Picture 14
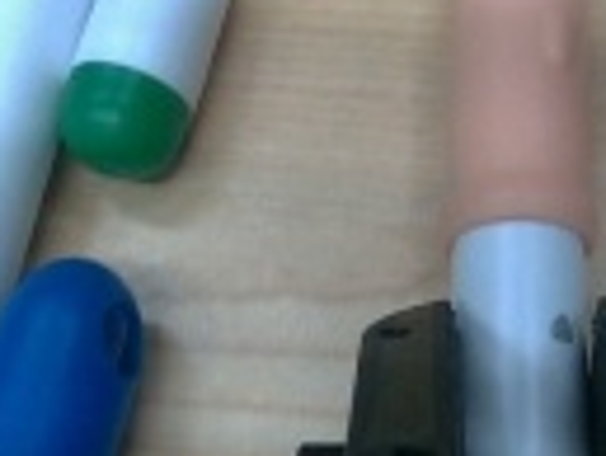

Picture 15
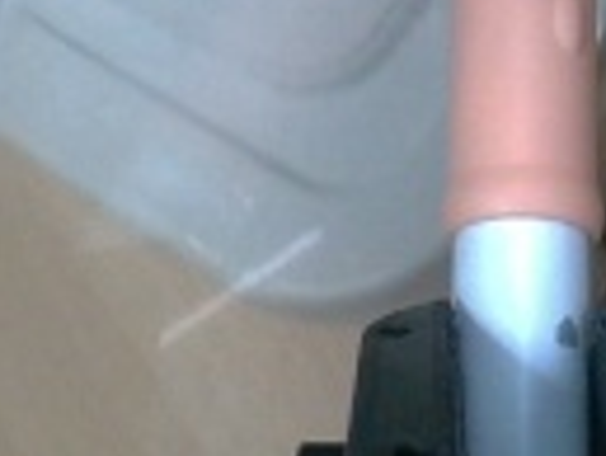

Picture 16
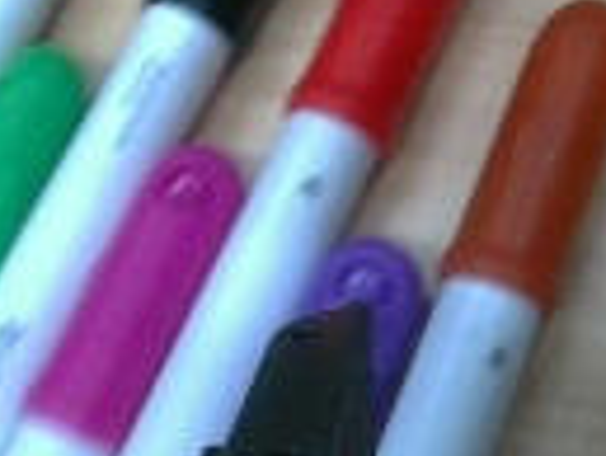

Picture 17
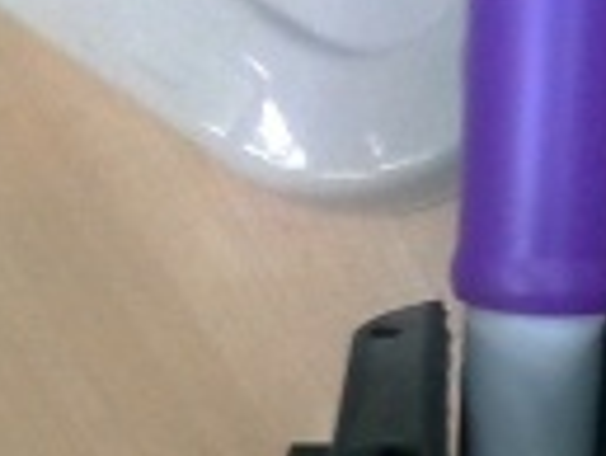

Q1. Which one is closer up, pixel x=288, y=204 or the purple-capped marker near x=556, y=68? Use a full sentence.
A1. In this photo, of pixel x=288, y=204 and the purple-capped marker near x=556, y=68, the one closer to the camera is the purple-capped marker near x=556, y=68.

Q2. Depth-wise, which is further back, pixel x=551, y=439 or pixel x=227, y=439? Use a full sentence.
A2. Given pixel x=551, y=439 and pixel x=227, y=439, the farther one from the lens is pixel x=227, y=439.

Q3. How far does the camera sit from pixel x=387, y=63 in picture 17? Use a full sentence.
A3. The camera sees pixel x=387, y=63 in picture 17 at a depth of 6.2 inches.

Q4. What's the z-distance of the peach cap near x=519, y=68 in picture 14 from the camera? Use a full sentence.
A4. The camera is separated from the peach cap near x=519, y=68 in picture 14 by 4.0 inches.

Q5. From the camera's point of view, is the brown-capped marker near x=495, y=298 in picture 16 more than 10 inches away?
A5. No.

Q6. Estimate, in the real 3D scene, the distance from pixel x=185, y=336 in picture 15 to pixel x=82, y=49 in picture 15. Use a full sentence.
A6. From pixel x=185, y=336 in picture 15 to pixel x=82, y=49 in picture 15 it is 2.5 inches.

